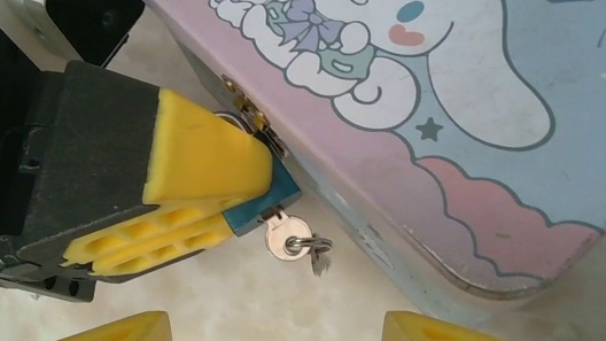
Would the tin box @ (x=447, y=113) have to move leftward in the picture to reach its centre?
=> yes
On a centred gripper, which side is a bumper pad against the tin box @ (x=447, y=113) least needed, right or left?
=> left
